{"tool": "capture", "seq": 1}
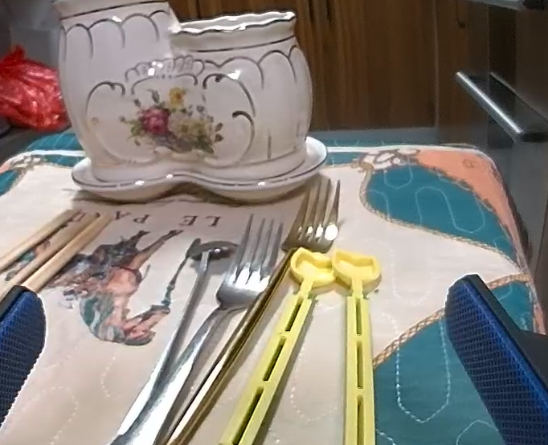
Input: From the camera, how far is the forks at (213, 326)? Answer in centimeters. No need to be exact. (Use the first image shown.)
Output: Depth: 22 centimeters.
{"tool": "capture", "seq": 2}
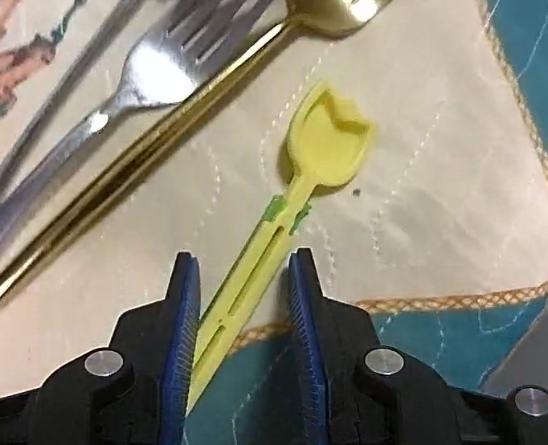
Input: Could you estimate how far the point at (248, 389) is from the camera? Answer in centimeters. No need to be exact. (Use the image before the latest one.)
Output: I'd say 18 centimeters.
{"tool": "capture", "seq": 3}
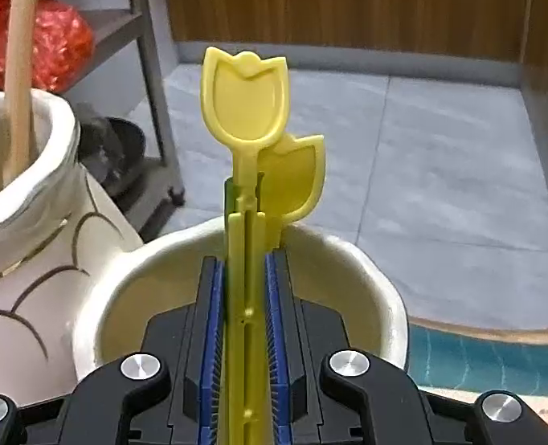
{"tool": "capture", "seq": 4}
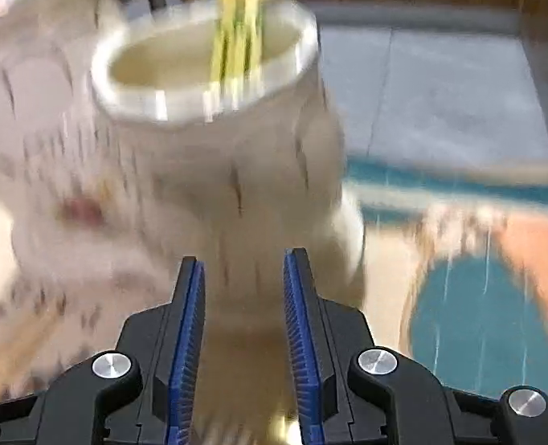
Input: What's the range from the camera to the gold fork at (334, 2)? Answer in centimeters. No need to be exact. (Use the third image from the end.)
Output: It's about 14 centimeters away.
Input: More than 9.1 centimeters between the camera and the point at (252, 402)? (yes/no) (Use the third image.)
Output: Yes
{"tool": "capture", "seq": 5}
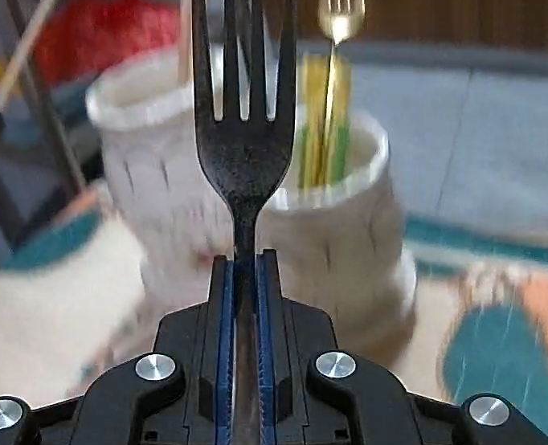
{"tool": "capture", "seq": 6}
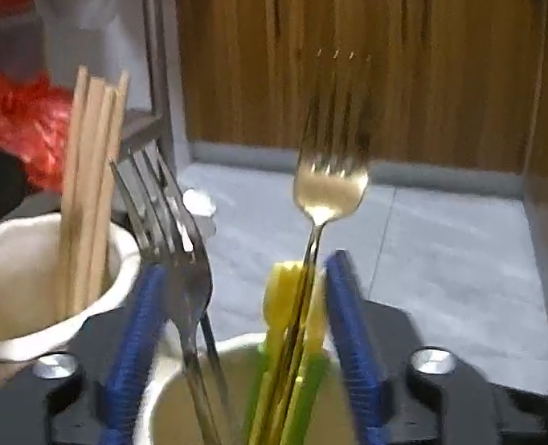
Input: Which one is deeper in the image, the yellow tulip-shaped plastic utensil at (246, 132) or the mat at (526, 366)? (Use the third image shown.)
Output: Probably the mat.
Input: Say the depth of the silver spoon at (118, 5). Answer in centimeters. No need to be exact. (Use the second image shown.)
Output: The camera is 13 centimeters from the silver spoon at (118, 5).
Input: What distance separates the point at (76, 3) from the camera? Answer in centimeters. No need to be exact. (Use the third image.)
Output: Close to 112 centimeters.
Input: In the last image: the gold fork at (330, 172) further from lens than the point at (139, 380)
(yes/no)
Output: Yes
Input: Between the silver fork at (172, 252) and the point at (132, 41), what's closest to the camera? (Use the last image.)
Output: The silver fork at (172, 252) is closer.
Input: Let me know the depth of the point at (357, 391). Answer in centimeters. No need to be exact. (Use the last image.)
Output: The point at (357, 391) sits about 9 centimeters away.
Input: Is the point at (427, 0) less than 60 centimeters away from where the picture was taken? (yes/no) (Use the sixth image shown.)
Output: No
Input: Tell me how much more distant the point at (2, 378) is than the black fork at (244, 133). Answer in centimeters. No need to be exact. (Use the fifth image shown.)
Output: It's 17 centimeters farther away.
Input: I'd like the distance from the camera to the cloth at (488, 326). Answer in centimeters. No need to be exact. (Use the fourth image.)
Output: It's about 20 centimeters away.
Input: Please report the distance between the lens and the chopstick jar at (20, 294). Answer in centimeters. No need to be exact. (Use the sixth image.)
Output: 19 centimeters, roughly.
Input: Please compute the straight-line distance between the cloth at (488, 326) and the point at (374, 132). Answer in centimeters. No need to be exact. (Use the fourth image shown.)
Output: About 102 centimeters apart.
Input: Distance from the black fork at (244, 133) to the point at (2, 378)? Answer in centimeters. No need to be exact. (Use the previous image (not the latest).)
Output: Roughly 29 centimeters.
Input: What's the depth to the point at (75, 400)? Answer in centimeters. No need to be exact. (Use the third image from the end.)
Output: The point at (75, 400) sits about 7 centimeters away.
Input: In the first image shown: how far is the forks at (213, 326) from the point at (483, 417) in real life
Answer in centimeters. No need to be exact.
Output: Around 12 centimeters.
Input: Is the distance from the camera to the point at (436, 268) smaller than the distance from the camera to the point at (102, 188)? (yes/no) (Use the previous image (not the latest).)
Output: Yes
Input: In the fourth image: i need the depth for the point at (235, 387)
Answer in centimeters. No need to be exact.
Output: Estimated at 20 centimeters.
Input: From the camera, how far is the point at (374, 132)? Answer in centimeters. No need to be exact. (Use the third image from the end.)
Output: Looks like 117 centimeters.
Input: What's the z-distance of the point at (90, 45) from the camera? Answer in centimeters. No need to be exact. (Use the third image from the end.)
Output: 17 centimeters or so.
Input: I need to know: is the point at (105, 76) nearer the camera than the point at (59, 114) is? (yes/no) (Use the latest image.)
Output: No
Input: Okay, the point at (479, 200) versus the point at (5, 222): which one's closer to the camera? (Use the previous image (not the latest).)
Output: The point at (5, 222) is closer.
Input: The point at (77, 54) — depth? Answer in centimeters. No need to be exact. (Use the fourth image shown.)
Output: Estimated at 16 centimeters.
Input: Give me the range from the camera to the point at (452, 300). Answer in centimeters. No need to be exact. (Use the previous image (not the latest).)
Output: 30 centimeters.
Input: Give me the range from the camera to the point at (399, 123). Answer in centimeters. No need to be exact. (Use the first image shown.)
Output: The point at (399, 123) sits about 175 centimeters away.
